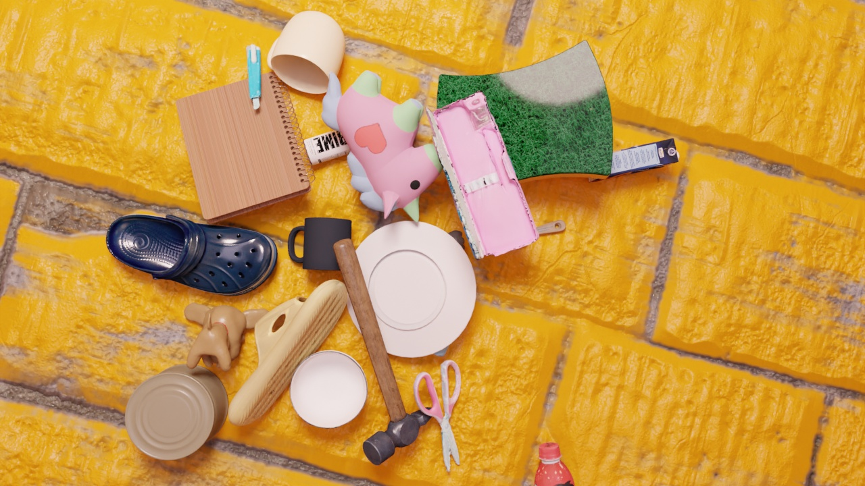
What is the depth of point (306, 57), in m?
0.895
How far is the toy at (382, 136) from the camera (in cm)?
90.8
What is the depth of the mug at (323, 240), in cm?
94.7
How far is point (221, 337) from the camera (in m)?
0.858
